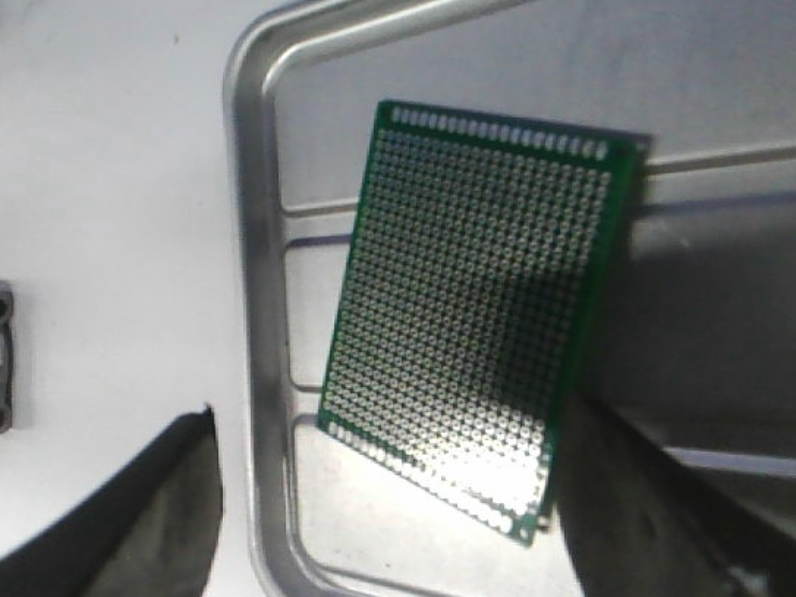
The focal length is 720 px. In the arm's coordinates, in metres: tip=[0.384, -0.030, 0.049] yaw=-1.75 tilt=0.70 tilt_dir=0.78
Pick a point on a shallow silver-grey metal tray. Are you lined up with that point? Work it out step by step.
Shallow silver-grey metal tray: at (698, 37)
Going straight down, the gripper lands at: (499, 417)
Gap right in the image ~ 0.040 m
Gap up in the image ~ 0.069 m
Image right, in the arm's axes = (cos(yaw), sin(yaw)) = (cos(-1.75), sin(-1.75)) = (-0.178, -0.984)
Image up, in the arm's axes = (-sin(yaw), cos(yaw)) = (0.984, -0.178)
Move = gap right * image right + gap up * image up = 0.040 * (-0.178, -0.984) + 0.069 * (0.984, -0.178) = (0.061, -0.052) m
New position = tip + move = (0.384, -0.030) + (0.061, -0.052) = (0.445, -0.082) m
Distance to move = sqrt(0.061**2 + (-0.052)**2) = 0.080 m
Lined up (within 0.02 m)? 0.080 >= 0.02, so no
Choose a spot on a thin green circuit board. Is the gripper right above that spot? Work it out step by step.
Thin green circuit board: at (487, 220)
Going straight down, the gripper lands at: (499, 417)
Gap right in the image ~ -0.001 m
Gap up in the image ~ 0.040 m
Image right, in the arm's axes = (cos(yaw), sin(yaw)) = (cos(-1.75), sin(-1.75)) = (-0.178, -0.984)
Image up, in the arm's axes = (-sin(yaw), cos(yaw)) = (0.984, -0.178)
Move = gap right * image right + gap up * image up = -0.001 * (-0.178, -0.984) + 0.040 * (0.984, -0.178) = (0.040, -0.006) m
New position = tip + move = (0.384, -0.030) + (0.040, -0.006) = (0.424, -0.036) m
Distance to move = sqrt(0.040**2 + (-0.006)**2) = 0.040 m
Lined up (within 0.02 m)? 0.040 >= 0.02, so no
